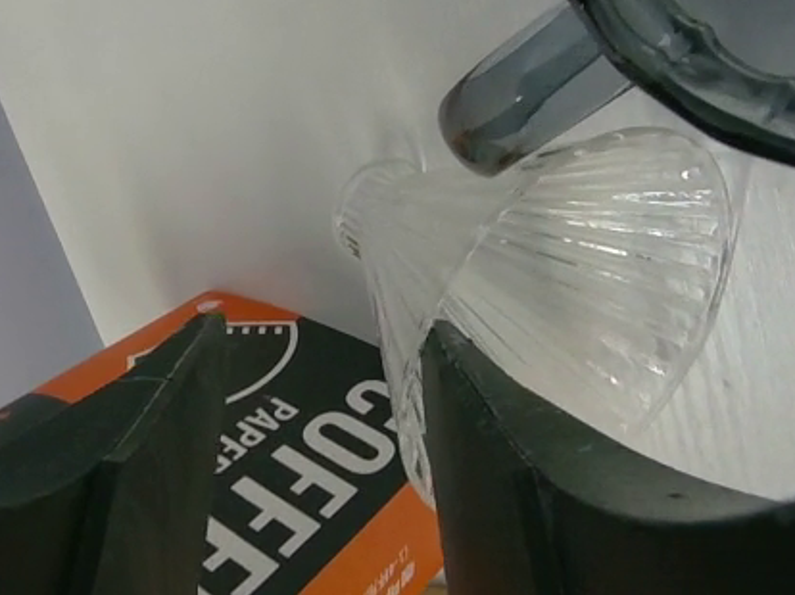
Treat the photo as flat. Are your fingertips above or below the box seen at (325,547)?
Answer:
above
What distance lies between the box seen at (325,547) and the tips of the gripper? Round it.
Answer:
about 7 cm
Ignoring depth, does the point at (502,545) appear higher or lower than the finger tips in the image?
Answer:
lower
